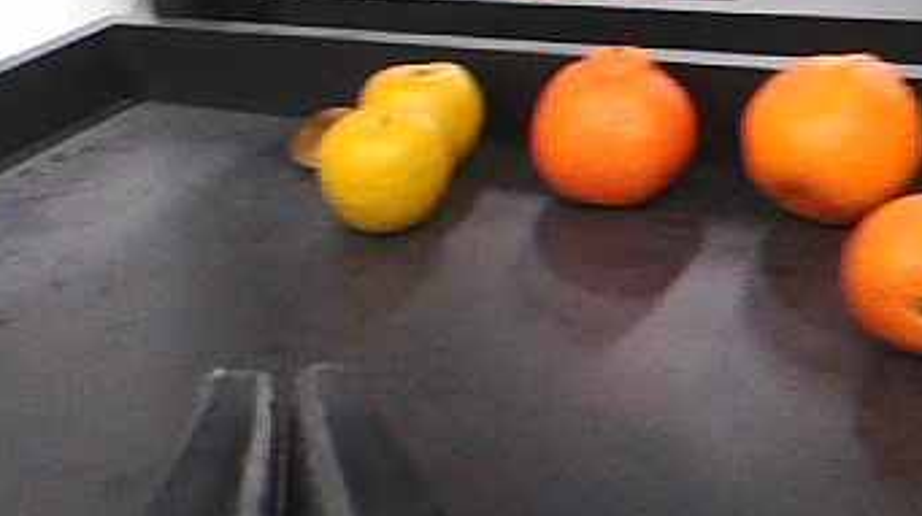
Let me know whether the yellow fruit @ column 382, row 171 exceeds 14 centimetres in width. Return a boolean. False
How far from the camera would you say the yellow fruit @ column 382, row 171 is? 81.7 centimetres.
